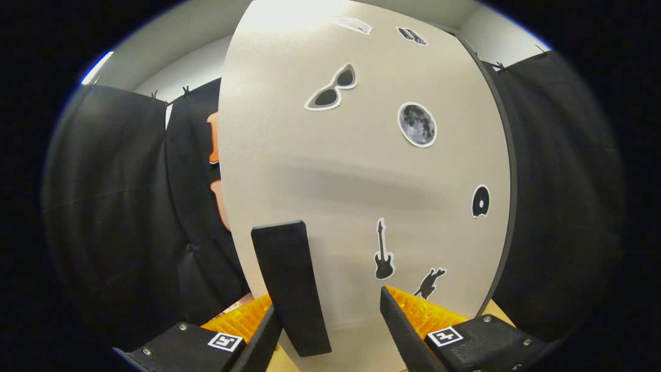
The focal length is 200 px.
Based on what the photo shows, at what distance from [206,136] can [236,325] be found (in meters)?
1.006

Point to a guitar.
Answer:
(382, 257)

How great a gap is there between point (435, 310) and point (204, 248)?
977 mm

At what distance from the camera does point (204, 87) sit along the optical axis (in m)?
0.830

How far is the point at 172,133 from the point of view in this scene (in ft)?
2.628

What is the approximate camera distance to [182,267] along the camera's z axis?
29.45 inches

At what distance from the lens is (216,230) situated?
805mm

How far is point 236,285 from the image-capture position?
30.13 inches

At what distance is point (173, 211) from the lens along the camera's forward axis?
0.794 m

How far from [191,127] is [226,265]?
82.4cm

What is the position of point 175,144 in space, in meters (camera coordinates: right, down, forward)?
(-0.808, -0.278, 0.805)

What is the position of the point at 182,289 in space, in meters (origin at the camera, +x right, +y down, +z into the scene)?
(-0.809, 0.600, 0.720)

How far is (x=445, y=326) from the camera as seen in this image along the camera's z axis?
6.8cm

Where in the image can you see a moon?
(417, 125)

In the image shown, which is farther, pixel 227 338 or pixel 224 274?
pixel 224 274

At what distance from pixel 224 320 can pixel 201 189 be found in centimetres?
92.3

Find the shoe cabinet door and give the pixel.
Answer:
(364, 181)

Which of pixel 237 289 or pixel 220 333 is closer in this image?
pixel 220 333

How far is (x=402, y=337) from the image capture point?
0.075m

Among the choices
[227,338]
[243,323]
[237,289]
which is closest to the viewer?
[227,338]
